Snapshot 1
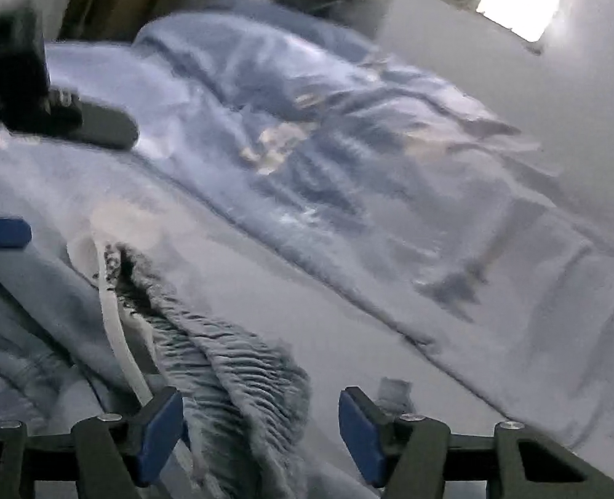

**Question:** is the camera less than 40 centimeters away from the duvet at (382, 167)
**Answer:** No.

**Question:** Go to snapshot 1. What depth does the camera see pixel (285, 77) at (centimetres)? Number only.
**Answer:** 88.6

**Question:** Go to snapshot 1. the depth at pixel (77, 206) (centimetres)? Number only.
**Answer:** 46.6

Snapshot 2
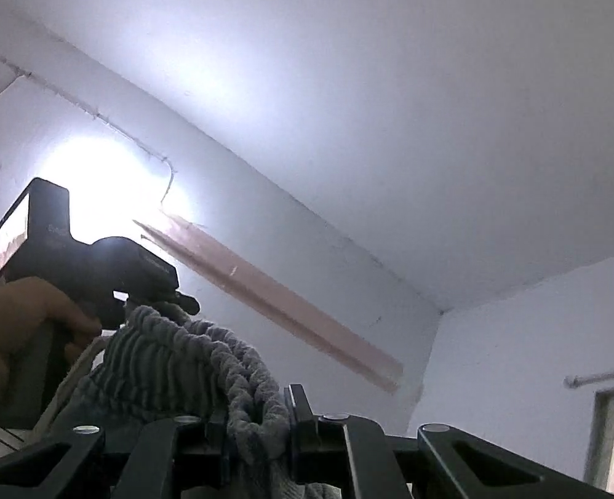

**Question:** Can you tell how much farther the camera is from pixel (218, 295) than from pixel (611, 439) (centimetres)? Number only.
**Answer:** 63.1

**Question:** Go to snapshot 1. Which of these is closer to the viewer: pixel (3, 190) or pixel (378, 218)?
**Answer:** pixel (3, 190)

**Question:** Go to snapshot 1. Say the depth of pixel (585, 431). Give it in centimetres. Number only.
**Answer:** 54.3

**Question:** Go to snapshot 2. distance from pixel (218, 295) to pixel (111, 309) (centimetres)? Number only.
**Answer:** 175.0

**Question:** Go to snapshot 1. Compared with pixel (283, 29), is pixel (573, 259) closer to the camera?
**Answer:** Yes.

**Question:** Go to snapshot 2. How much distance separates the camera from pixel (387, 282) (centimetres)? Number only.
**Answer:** 254.6

